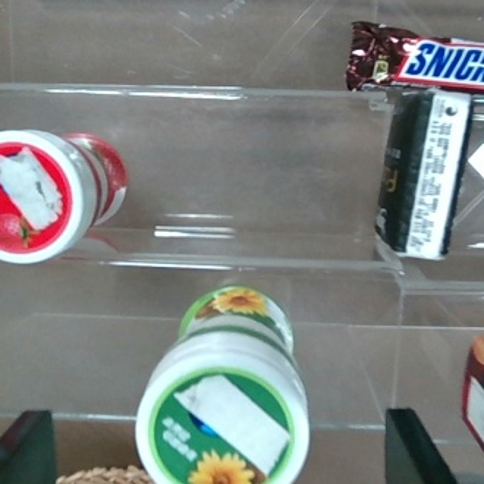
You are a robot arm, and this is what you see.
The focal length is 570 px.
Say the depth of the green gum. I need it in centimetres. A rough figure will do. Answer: 17 centimetres
